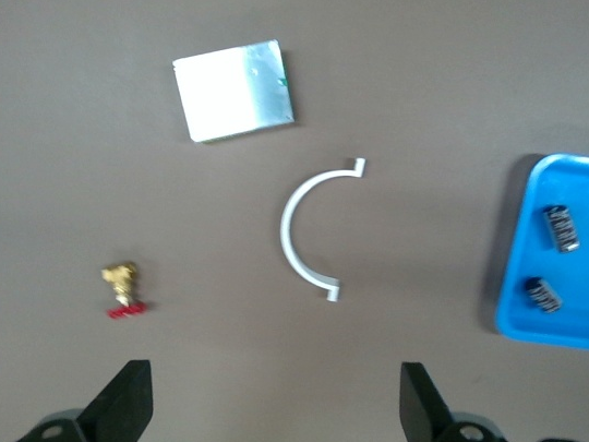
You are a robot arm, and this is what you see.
Along the camera's viewing axis, the point at column 56, row 81 is 56.2 centimeters out.
Along the camera's viewing axis, the metal plate at column 235, row 90 is 52.5 centimeters out.
The estimated depth of the point at column 423, row 126 from the camera is 56.6 centimeters.
